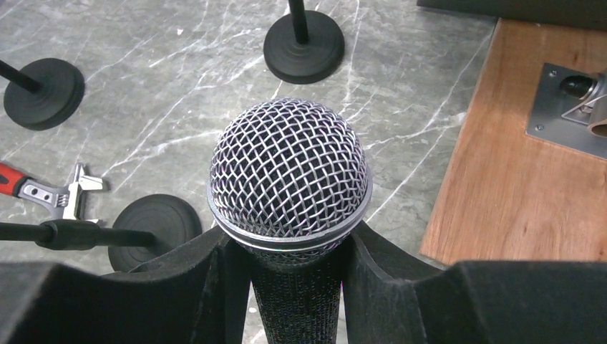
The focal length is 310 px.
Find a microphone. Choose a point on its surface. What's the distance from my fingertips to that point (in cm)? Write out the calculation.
Where the fingertips would meet: pixel (297, 209), depth ≈ 14.9 cm
Microphone: pixel (289, 188), depth ≈ 7.9 cm
Ahead = object depth - fingertip depth = 7.9 - 14.9 = -7.0 cm
Right of the fingertips ≈ 0.1 cm
Down from the fingertips ≈ -1.4 cm
Straight-line distance = √(ahead² + right² + down²) = √((-7.0)² + 0.1² + (-1.4)²) = 7.1 cm
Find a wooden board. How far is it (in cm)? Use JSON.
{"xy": [519, 211], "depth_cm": 32.8}
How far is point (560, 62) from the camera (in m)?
0.370
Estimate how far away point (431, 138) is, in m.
0.373
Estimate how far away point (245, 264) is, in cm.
11.7
